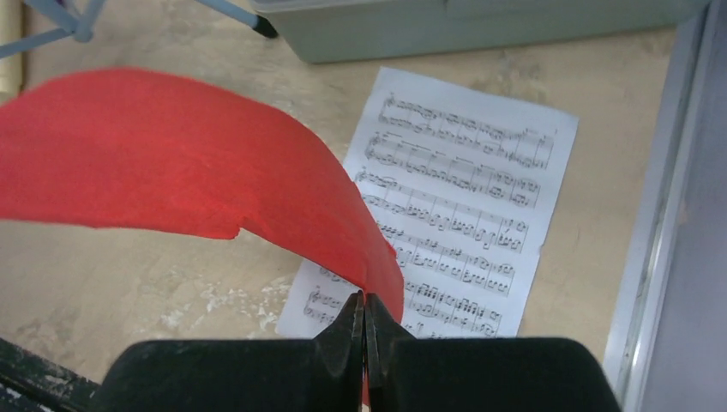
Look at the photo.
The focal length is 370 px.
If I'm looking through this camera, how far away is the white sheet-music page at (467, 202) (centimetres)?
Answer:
about 36.1 centimetres
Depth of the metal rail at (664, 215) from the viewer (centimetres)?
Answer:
about 34.3 centimetres
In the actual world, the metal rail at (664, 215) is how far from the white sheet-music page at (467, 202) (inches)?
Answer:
about 7.2 inches
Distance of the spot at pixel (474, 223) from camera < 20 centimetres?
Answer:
no
